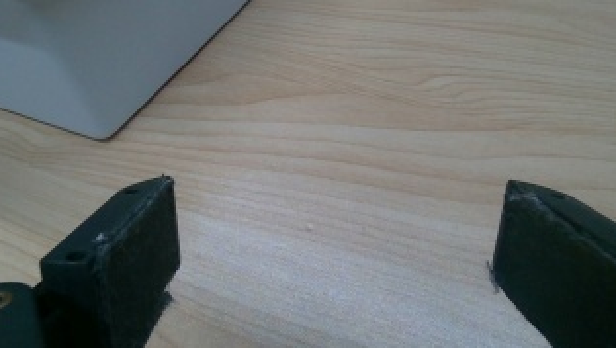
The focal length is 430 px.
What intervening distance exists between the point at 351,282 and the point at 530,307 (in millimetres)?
64

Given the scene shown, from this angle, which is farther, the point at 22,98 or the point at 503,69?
the point at 503,69

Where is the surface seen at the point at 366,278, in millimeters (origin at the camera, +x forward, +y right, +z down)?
(142, 20, 35)

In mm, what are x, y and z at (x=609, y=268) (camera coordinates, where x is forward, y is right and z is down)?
(67, 47, 15)

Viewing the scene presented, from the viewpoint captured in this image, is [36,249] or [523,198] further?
[36,249]

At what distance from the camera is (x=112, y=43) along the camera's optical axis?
0.561 feet

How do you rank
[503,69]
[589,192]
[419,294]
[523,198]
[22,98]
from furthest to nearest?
1. [503,69]
2. [22,98]
3. [589,192]
4. [419,294]
5. [523,198]

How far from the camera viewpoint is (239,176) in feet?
0.56

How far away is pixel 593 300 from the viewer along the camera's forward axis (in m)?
0.07

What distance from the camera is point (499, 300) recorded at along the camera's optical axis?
0.446 ft

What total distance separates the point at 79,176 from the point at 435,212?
0.14 m

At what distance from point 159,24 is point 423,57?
0.13 m

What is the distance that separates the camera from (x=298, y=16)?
25.0 centimetres

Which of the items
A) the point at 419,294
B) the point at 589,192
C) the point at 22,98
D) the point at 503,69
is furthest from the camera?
the point at 503,69

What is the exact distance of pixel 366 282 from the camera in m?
0.14

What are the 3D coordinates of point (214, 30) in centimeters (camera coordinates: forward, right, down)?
(23.4, -5.1, -7.8)

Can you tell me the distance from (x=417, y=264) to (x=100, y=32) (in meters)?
0.15

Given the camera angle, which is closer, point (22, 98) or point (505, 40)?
point (22, 98)

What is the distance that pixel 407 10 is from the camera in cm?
25.2

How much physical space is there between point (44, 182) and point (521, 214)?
0.575 feet

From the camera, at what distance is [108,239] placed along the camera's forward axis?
0.220 ft

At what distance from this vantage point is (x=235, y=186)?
0.555 feet

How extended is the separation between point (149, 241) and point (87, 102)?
0.11m
